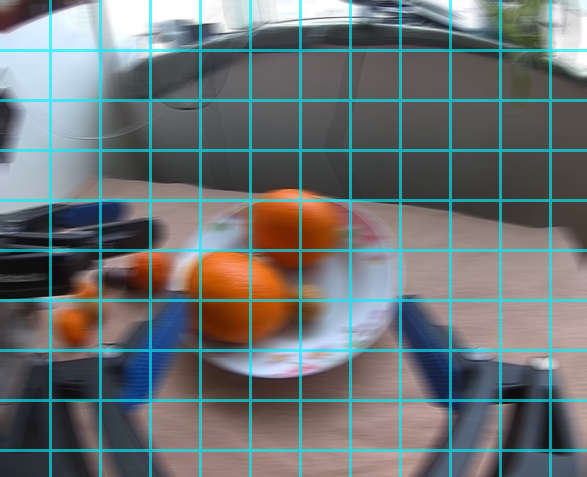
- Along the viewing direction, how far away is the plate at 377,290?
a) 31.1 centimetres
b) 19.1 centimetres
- b)
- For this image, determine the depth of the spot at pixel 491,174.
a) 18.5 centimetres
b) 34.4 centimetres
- b)
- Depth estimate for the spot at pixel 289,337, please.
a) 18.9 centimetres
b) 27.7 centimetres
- a)
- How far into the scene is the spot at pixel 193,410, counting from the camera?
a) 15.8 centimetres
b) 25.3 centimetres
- a)
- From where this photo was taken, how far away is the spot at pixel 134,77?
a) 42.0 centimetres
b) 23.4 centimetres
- a)
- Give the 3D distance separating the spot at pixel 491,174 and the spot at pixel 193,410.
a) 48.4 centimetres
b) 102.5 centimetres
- a)
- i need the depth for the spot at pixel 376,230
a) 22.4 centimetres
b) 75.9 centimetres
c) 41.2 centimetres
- a)
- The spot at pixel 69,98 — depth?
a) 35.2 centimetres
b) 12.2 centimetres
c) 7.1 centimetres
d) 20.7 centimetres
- a)
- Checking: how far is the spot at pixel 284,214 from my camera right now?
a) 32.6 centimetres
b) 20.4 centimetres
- b)
